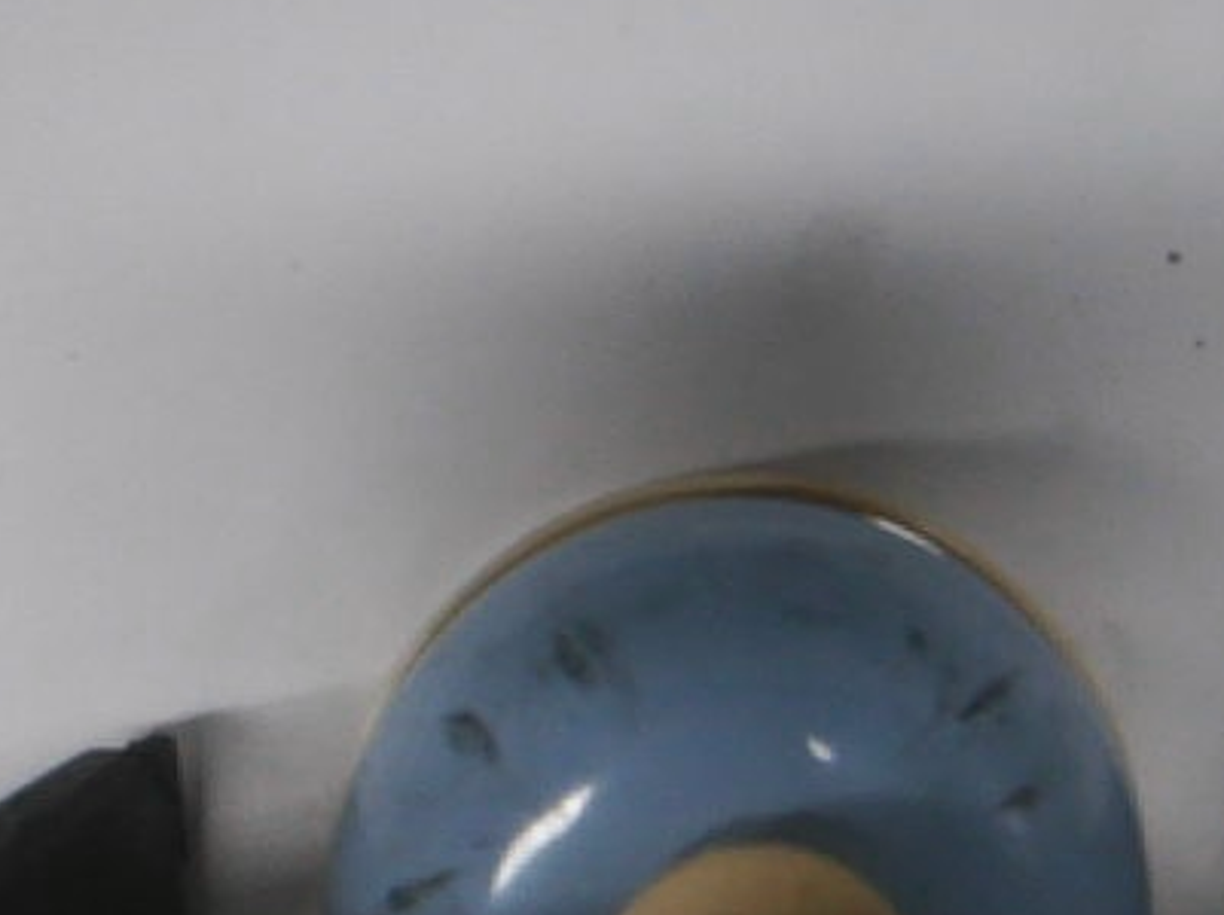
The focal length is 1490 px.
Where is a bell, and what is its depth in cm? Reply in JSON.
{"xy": [740, 898], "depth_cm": 8.8}
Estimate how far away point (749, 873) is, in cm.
8.8
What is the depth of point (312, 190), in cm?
13.1
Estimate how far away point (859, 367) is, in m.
0.132
